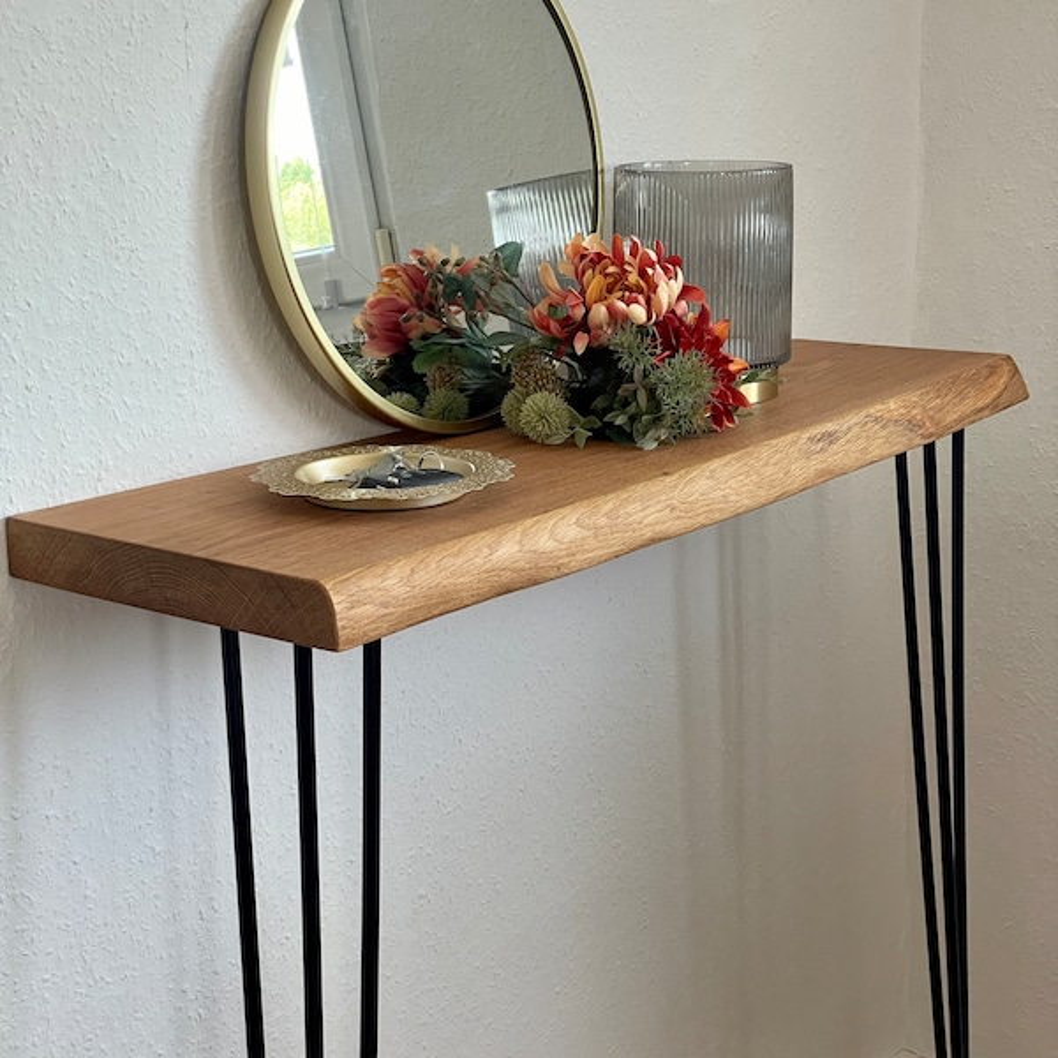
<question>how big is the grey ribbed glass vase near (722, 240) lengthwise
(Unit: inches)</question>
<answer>8.5 in.</answer>
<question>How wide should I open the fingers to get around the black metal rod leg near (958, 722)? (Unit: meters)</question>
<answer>0.011 m.</answer>
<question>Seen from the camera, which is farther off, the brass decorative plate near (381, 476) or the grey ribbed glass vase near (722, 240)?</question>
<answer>The grey ribbed glass vase.</answer>
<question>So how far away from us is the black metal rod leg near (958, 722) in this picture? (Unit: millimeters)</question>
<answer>2386 mm.</answer>
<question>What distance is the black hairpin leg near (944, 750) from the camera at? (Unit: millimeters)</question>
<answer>2391 mm.</answer>
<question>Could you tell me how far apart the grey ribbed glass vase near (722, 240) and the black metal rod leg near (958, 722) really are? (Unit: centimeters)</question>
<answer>60.8 cm.</answer>
